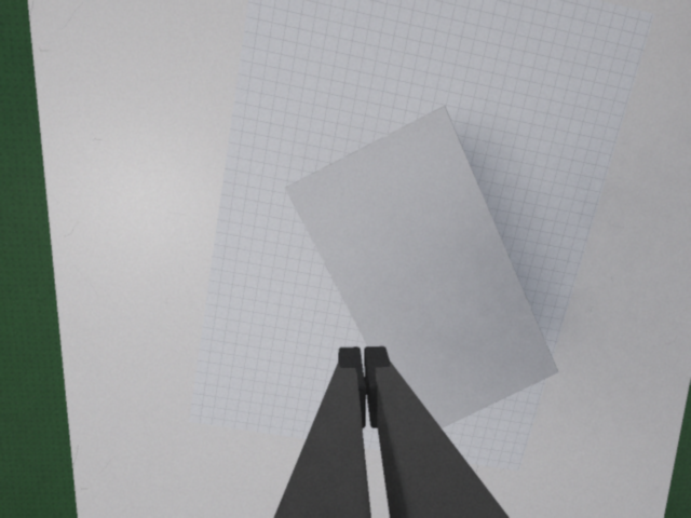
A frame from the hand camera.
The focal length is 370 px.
Give me the depth of the box at (425, 268).
~20.4 centimeters
Camera-to-spot at (604, 359) range?
~30.5 centimeters
Work out how far the spot at (689, 90) is from the camera's viewpoint.
~27.3 centimeters
Of the spot at (27, 259) and the spot at (635, 336), which is a longer way from the camera?
the spot at (27, 259)
